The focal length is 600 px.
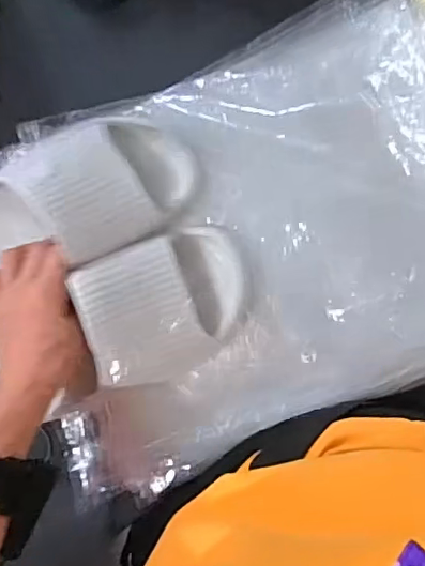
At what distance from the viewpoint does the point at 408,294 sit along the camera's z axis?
0.495 m

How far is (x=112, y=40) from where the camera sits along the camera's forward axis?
0.540 meters

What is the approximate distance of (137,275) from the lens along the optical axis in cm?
46.2

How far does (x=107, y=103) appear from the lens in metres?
0.530

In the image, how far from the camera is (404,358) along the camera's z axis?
19.41 inches

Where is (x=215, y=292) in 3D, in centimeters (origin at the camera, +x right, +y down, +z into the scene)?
(0.5, 0.8, 49.8)

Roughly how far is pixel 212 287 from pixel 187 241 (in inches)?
1.69

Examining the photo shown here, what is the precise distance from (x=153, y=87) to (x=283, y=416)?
30.9 centimetres

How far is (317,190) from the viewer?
1.653 feet

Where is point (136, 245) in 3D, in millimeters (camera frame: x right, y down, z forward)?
(-57, -29, 476)

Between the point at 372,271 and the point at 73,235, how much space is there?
244 mm

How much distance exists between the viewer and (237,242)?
505mm

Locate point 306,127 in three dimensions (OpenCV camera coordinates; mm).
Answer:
(81, -131, 502)

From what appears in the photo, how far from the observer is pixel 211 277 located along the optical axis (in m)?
0.498

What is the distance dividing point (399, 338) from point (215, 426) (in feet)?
0.565

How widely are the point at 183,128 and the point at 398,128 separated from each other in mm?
180

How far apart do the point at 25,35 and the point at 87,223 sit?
0.206 metres

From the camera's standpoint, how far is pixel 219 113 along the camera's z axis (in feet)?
1.657
